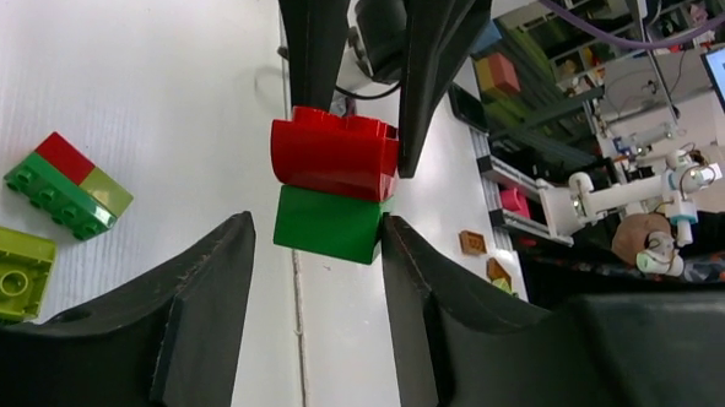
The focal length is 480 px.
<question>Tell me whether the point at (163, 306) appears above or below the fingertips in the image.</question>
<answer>below</answer>
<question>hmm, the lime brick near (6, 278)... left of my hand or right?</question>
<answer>left</answer>
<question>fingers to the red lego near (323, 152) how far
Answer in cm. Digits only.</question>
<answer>2.9</answer>
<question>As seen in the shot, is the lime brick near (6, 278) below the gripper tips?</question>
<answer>yes</answer>
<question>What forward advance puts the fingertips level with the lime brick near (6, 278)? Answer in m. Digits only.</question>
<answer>0.035</answer>
